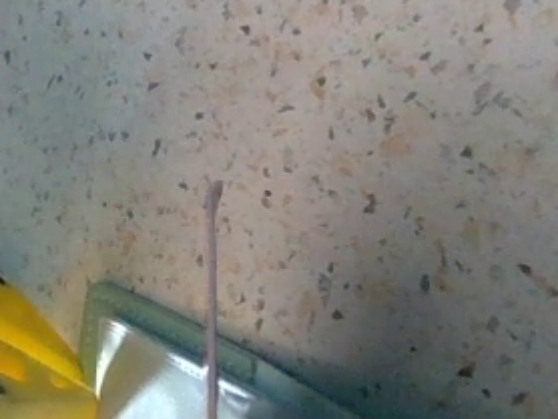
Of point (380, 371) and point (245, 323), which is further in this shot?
point (245, 323)

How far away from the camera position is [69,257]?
20.1cm

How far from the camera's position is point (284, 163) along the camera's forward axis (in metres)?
0.155

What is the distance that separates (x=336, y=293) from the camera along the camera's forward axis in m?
0.147

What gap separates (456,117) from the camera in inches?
5.18

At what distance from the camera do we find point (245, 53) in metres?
0.161

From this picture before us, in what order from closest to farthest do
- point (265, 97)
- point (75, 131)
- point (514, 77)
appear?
point (514, 77), point (265, 97), point (75, 131)

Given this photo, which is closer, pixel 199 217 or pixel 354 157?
pixel 354 157

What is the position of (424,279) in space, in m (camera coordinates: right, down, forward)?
(0.024, 0.012, 0.135)

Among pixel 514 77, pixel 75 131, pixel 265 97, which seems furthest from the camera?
pixel 75 131

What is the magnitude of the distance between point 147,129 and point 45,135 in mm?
42

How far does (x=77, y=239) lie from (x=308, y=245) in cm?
7.5

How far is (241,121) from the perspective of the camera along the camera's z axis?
6.38 inches

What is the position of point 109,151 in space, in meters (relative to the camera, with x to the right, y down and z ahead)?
(-0.042, -0.014, 0.191)

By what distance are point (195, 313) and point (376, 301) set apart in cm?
4.6

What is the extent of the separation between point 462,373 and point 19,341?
104 millimetres

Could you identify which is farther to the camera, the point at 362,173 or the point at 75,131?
the point at 75,131

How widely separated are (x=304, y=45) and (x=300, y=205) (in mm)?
31

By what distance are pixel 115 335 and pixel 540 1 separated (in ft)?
0.376

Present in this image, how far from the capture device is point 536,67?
123mm

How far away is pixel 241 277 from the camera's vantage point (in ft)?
0.531

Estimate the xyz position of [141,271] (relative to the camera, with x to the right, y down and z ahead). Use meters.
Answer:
(-0.032, 0.014, 0.182)

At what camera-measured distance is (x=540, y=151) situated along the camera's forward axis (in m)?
0.123
